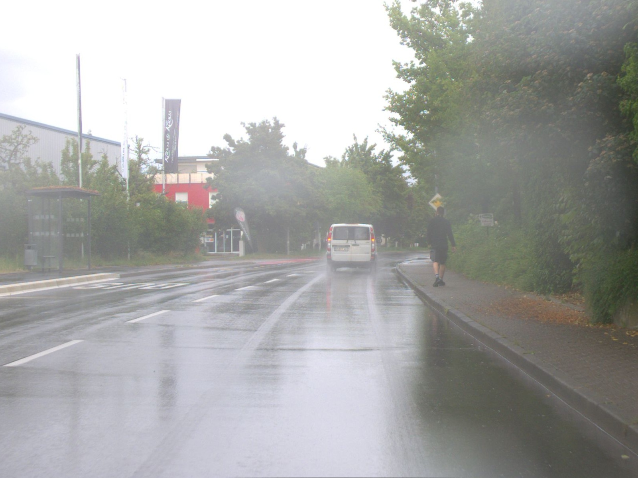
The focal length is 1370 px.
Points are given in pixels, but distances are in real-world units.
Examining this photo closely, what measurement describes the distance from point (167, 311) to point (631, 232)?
8099 millimetres

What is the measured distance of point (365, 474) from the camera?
8183 millimetres

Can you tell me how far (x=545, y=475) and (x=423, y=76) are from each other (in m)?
36.8

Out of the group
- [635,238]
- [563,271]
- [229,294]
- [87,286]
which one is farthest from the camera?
[87,286]

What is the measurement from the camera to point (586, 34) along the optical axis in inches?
613

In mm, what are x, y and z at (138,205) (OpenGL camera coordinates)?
(-7401, 1373, -55984)

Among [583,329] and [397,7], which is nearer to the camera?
[583,329]

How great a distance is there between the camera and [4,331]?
42339 mm

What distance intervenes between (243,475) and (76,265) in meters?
34.0

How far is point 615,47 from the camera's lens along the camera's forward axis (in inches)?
630

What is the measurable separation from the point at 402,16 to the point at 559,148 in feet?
91.3

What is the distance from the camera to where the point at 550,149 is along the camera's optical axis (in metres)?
17.9

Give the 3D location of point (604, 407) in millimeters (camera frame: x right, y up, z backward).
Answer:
(2226, -1305, -10635)

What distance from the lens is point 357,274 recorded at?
49.9 m

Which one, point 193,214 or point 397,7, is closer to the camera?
point 397,7

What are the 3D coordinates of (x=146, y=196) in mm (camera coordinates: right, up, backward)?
(-6760, 1676, -53814)

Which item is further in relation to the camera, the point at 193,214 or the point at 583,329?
the point at 193,214

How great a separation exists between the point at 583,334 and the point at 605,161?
213 centimetres

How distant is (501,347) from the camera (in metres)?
16.7

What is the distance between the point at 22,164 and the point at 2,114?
101 inches

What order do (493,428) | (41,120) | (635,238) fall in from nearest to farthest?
(493,428) < (635,238) < (41,120)

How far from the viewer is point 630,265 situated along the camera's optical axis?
17.2 m

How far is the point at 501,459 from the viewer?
8747 mm
